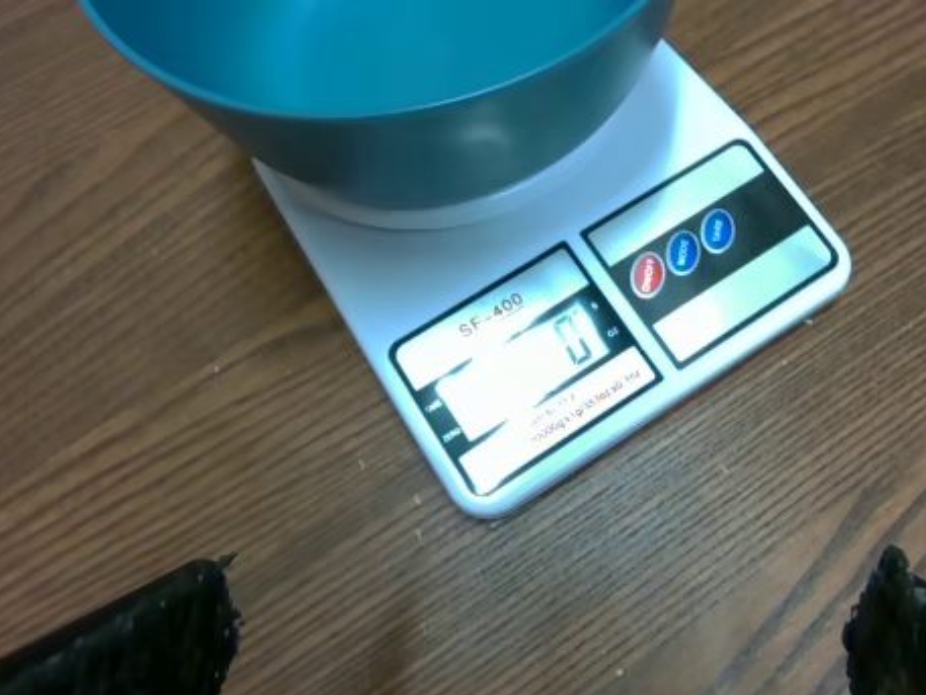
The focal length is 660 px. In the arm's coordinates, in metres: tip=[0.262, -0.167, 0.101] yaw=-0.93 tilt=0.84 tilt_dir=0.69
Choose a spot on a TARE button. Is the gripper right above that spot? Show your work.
TARE button: at (681, 252)
Going straight down, the gripper lands at: (570, 617)
Offset right in the picture ≈ 0.038 m
Offset up in the picture ≈ 0.111 m
Picture right, in the arm's axes = (cos(yaw), sin(yaw)) = (cos(-0.93), sin(-0.93)) = (0.598, -0.802)
Picture up, in the arm's axes = (-sin(yaw), cos(yaw)) = (0.802, 0.598)
Move = offset right × picture right + offset up × picture up = 0.038 × (0.598, -0.802) + 0.111 × (0.802, 0.598) = (0.112, 0.036) m
New position = tip + move = (0.262, -0.167) + (0.112, 0.036) = (0.374, -0.131) m
Distance to move = √(0.112² + 0.036²) = 0.118 m
Lined up (within 0.02 m)? 0.118 ≥ 0.02, so no
